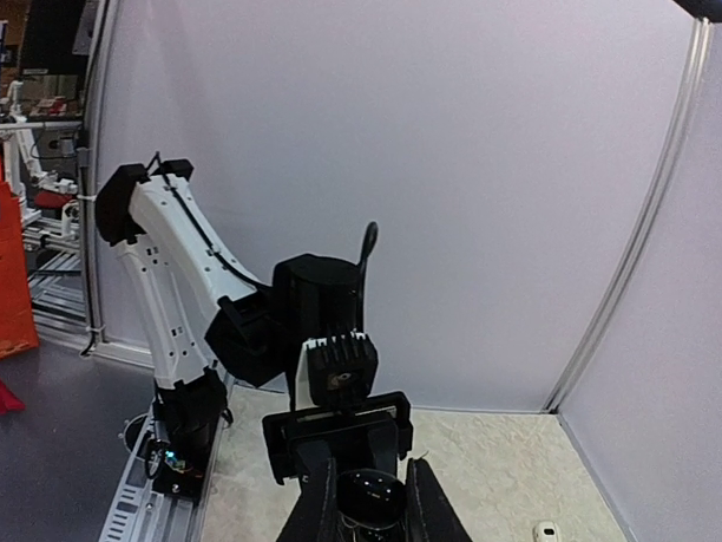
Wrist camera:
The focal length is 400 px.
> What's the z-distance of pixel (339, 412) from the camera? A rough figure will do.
26 centimeters.
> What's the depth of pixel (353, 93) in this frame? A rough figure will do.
55 centimeters.
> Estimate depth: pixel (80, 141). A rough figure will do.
52 centimeters.
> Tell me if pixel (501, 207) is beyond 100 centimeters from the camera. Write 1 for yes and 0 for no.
0
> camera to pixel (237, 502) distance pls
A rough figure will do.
48 centimeters.
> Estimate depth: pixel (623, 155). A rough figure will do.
62 centimeters.
